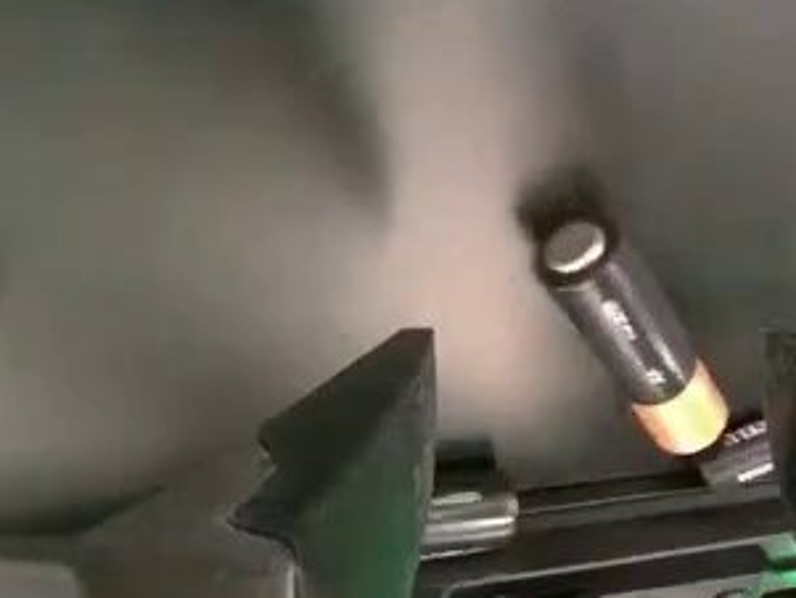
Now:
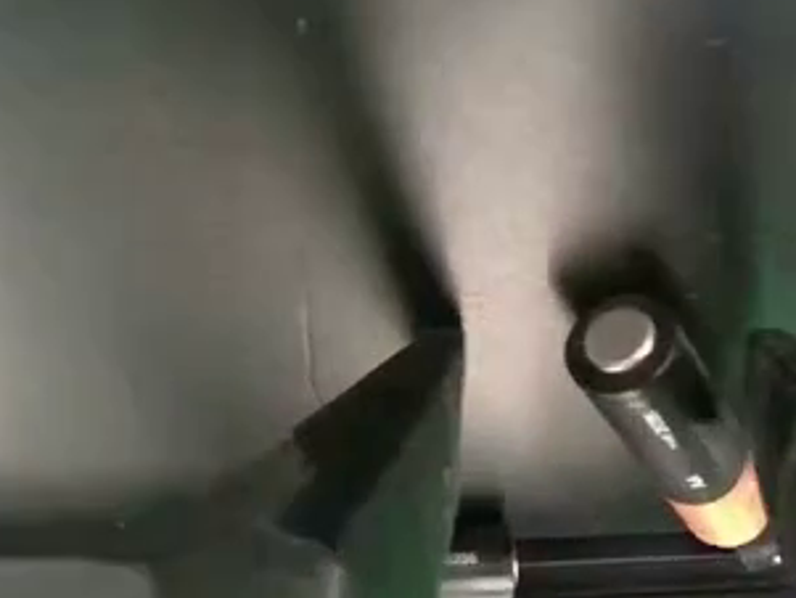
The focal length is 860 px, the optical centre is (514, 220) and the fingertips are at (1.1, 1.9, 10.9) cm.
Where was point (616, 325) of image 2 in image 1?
[570, 235]
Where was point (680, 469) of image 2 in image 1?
[638, 362]
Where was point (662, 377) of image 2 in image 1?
[614, 271]
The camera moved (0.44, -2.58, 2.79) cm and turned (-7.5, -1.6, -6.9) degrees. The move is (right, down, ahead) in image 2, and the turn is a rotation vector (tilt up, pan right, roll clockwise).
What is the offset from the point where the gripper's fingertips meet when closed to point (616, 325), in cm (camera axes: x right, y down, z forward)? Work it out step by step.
Match in image 1: (570, 235)
Lens distortion: small
Corrected for the turn = (570, 235) rotated by (7.5, 1.6, 6.9) degrees = (599, 130)
Disparity in y = 130 − 325 = -195 px
Pixels from centre = 130 − 220 = -90 px
Depth = (focal length × move down − pixels from centre × move ahead) ÷ disparity = (860 × (-2.58) − (-90) × 2.79) ÷ (-195) = (-2218.8 − (-251.1)) ÷ (-195) = -1967.7 ÷ (-195) = 10.1 cm
Right of the camera = (x − centre x) × depth ÷ focal length = (616 − 514) × 10.1 ÷ 860 = 1.2 cm
Down from the camera = (y − centre y) × depth ÷ focal length = (325 − 220) × 10.1 ÷ 860 = 1.2 cm
Offset = (right, down, depth) − fingertips = (1.2, 1.2, 10.1) − (1.1, 1.9, 10.9) = (0.1, -0.7, -0.8) cm
Would the fingertips close on that exact spot? yes
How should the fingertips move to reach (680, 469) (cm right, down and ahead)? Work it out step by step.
Match in image 1: (638, 362)
Lens distortion: small
Corrected for the turn = (638, 362) rotated by (7.5, 1.6, 6.9) degrees = (650, 264)
Disparity in y = 264 − 469 = -205 px
Pixels from centre = 264 − 220 = 44 px
Depth = (focal length × move down − pixels from centre × move ahead) ÷ disparity = (860 × (-2.58) − 44 × 2.79) ÷ (-205) = (-2218.8 − 122.76) ÷ (-205) = -2341.56 ÷ (-205) = 11.4 cm
Right of the camera = (x − centre x) × depth ÷ focal length = (680 − 514) × 11.4 ÷ 860 = 2.2 cm
Down from the camera = (y − centre y) × depth ÷ focal length = (469 − 220) × 11.4 ÷ 860 = 3.3 cm
Offset = (right, down, depth) − fingertips = (2.2, 3.3, 11.4) − (1.1, 1.9, 10.9) = (1.1, 1.4, 0.5) cm
Would the fingertips close on that exact spot? maybe
